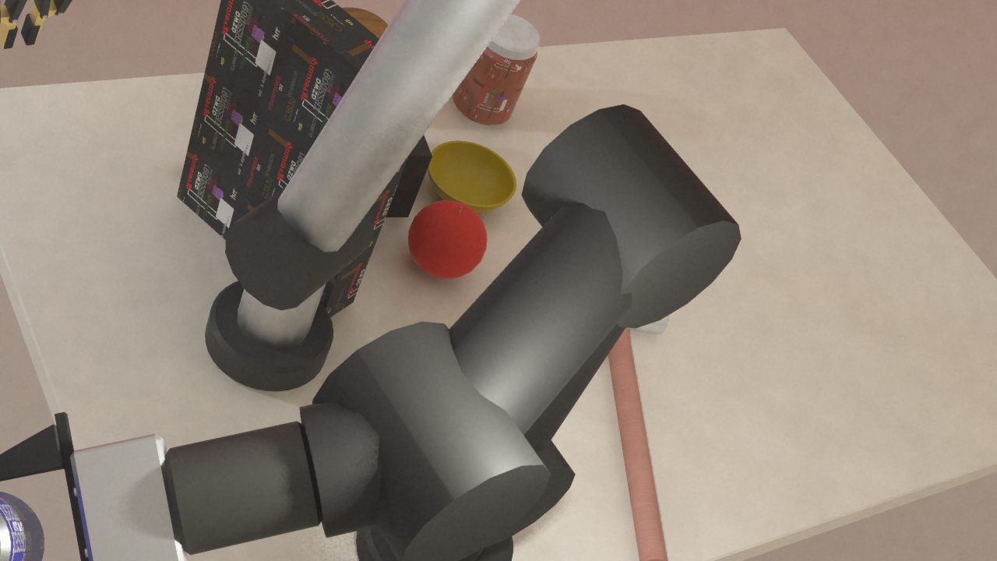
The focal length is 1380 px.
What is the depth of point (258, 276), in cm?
116.7
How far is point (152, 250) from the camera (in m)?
1.32
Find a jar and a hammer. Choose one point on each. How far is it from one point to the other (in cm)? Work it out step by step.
Jar: pixel (499, 74), depth ≈ 154.6 cm
Hammer: pixel (637, 446), depth ≈ 132.0 cm
Difference across the image ≈ 41.0 cm
Depth difference = 154.6 − 132.0 = 22.6 cm
Distance = √(difference across the image² + depth difference²) = √(41.0² + 22.6²) = 46.8 cm
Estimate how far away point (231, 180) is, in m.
1.31
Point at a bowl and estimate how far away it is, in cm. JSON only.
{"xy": [471, 175], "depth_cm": 153.3}
